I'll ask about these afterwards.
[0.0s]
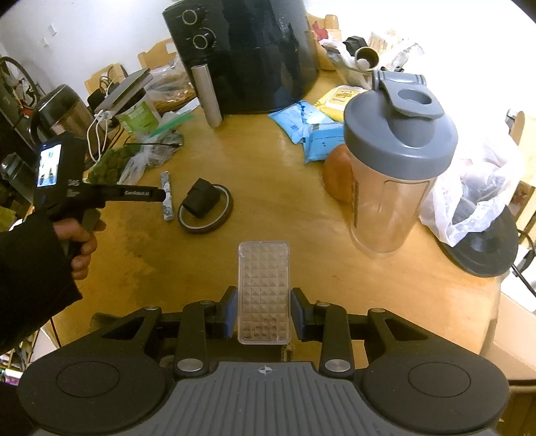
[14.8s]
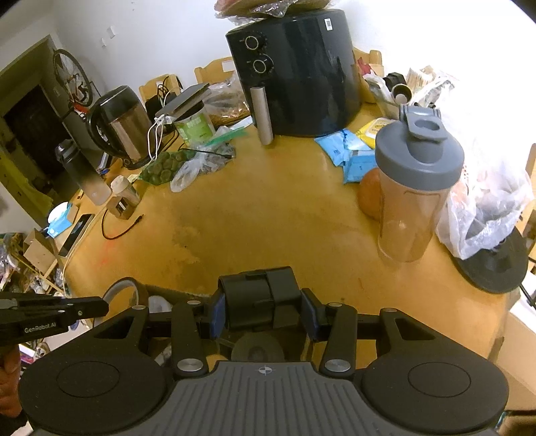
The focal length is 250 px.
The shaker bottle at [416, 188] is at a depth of 18.6cm.
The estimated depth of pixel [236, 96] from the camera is 70.6cm.
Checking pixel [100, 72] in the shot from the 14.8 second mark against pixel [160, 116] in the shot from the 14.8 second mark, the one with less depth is pixel [160, 116] in the shot from the 14.8 second mark.
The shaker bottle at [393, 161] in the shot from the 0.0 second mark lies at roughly 14.0cm from the camera.
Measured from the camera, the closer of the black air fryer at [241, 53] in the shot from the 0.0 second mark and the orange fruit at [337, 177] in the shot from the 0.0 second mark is the orange fruit.
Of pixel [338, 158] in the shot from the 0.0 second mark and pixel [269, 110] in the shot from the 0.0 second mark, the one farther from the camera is pixel [269, 110] in the shot from the 0.0 second mark.
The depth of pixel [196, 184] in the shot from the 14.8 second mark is 54.5cm.
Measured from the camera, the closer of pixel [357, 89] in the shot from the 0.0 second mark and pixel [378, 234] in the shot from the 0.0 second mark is pixel [378, 234] in the shot from the 0.0 second mark.
